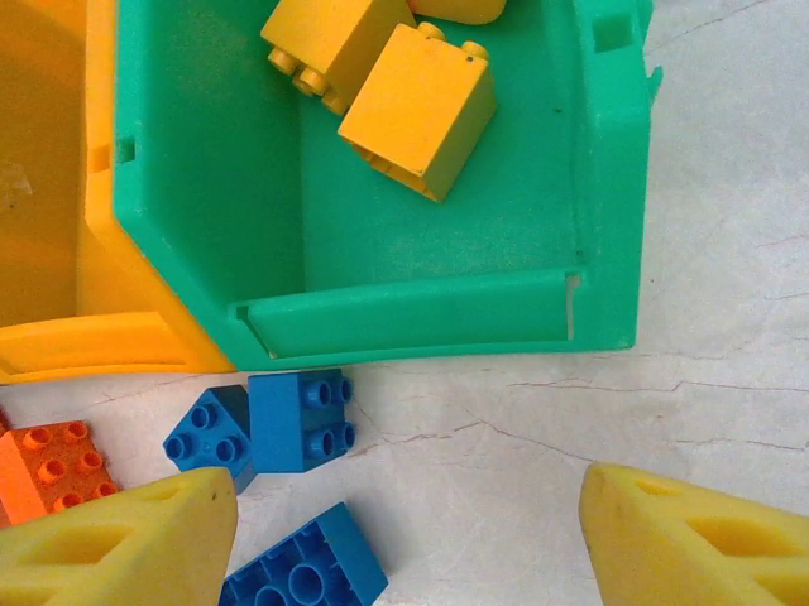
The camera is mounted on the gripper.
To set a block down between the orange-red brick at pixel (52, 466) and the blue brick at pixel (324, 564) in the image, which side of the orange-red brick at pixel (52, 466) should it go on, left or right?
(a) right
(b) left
(a) right
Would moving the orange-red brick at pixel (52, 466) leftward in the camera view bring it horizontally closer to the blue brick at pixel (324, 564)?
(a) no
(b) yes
(a) no
